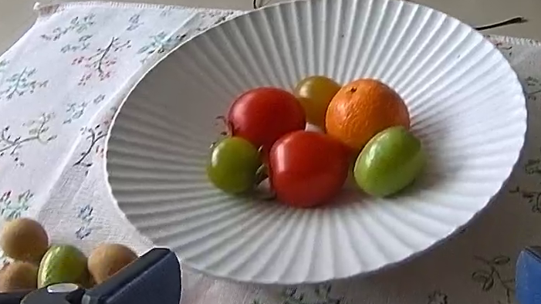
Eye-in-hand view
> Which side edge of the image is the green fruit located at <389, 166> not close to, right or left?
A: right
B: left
B: left
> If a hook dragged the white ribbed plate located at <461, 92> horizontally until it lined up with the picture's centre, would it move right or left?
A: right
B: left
B: left
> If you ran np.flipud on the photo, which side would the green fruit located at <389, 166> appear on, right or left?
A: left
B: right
B: right
